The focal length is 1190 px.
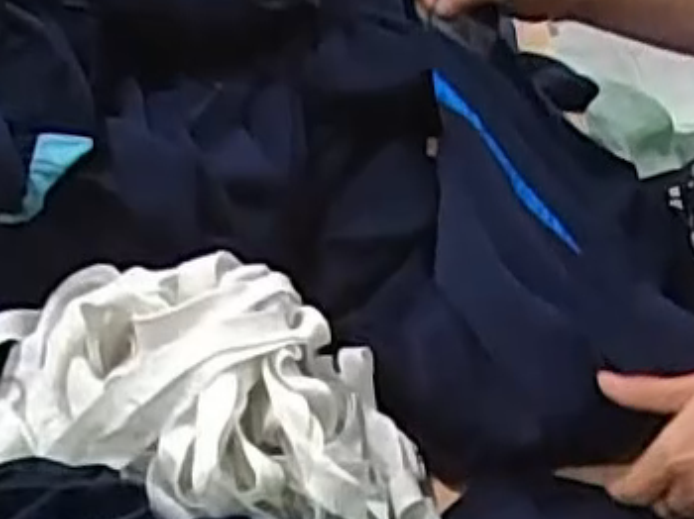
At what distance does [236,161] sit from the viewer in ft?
2.571

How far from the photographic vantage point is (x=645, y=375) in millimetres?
660

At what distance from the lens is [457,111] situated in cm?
83.2

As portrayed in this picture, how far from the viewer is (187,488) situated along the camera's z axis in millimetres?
617

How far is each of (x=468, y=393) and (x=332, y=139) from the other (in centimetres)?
24.2

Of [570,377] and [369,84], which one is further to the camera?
[369,84]

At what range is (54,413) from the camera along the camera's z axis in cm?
63.1

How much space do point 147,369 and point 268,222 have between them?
187 mm

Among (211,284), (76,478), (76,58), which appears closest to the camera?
(76,478)

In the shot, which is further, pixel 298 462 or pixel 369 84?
pixel 369 84

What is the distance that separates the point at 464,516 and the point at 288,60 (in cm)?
35.9

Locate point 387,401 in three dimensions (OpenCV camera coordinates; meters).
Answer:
(0.024, 0.084, 0.711)

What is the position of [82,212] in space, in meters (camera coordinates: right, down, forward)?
(-0.164, -0.029, 0.751)

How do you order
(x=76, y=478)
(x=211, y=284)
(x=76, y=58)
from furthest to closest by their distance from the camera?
(x=76, y=58) → (x=211, y=284) → (x=76, y=478)

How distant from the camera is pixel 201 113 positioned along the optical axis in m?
0.772

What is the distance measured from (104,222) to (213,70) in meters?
0.152

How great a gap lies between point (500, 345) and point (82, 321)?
9.43 inches

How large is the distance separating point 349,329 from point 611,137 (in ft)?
3.814

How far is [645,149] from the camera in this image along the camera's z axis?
1880 mm

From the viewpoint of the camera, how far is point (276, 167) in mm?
813

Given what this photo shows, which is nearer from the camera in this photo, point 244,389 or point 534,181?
point 244,389

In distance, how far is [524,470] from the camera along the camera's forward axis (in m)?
0.696

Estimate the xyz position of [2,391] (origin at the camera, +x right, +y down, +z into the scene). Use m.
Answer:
(-0.182, 0.069, 0.651)
